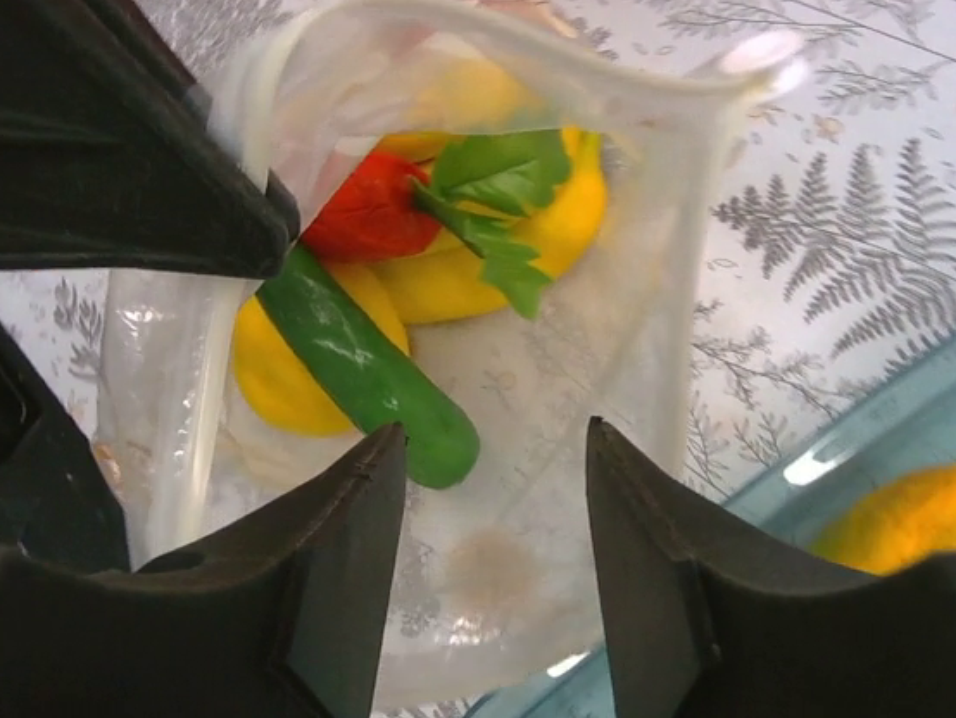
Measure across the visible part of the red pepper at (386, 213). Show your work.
True span ≈ 4.1 cm
Edges: (346, 261), (422, 172)
Span in the image = √((422 - 346)² + (261 - 172)²) = 117 px
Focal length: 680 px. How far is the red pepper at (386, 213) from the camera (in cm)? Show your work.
Distance from the camera = focal length × true span / span in the image = 680 × 4.1 / 117 = 23.8 cm
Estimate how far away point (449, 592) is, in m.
0.301
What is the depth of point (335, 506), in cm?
9.6
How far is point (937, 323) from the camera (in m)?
0.271
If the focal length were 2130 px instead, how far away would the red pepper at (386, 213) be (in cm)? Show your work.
Distance from the camera = focal length × true span / span in the image = 2130 × 4.1 / 117 = 74.6 cm
